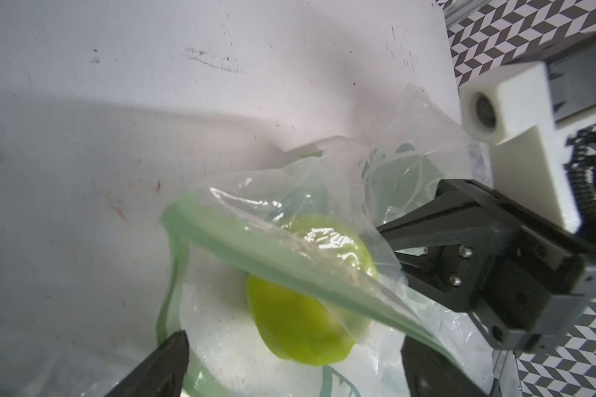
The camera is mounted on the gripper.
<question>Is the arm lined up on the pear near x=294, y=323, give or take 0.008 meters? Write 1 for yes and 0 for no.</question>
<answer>0</answer>
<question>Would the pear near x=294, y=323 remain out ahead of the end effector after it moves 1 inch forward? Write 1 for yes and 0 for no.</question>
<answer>0</answer>
